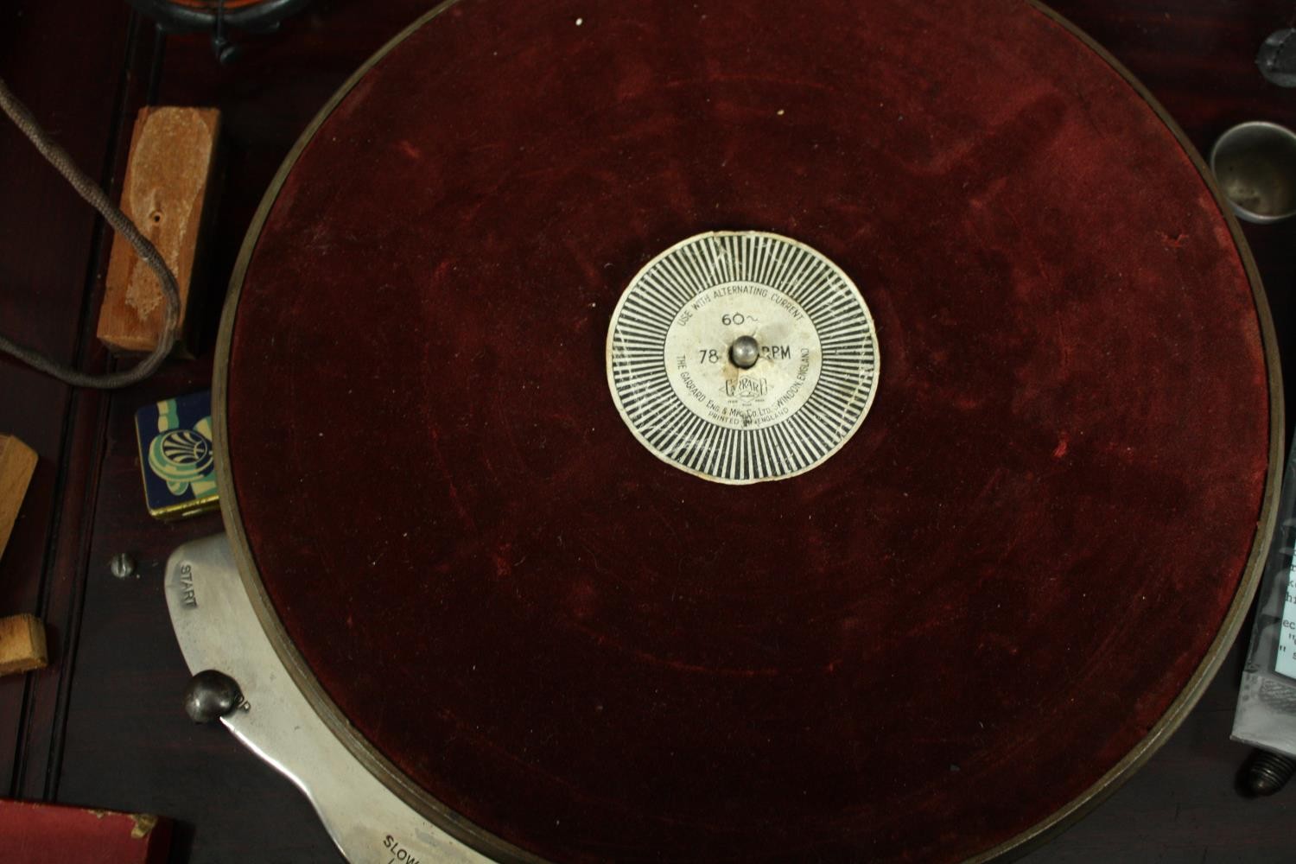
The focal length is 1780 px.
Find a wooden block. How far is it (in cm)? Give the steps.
Pixel: (158, 219)
Endpoints: (127, 352), (187, 108)
Apparent size = √((187 - 127)² + (352 - 108)²) = 251 px
True size ≈ 7.1 cm
Depth = focal length × true size / apparent size = 1780 × 7.1 / 251 = 50.4 cm
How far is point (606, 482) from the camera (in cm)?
45.2
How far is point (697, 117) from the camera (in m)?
0.479
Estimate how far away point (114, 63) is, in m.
0.533
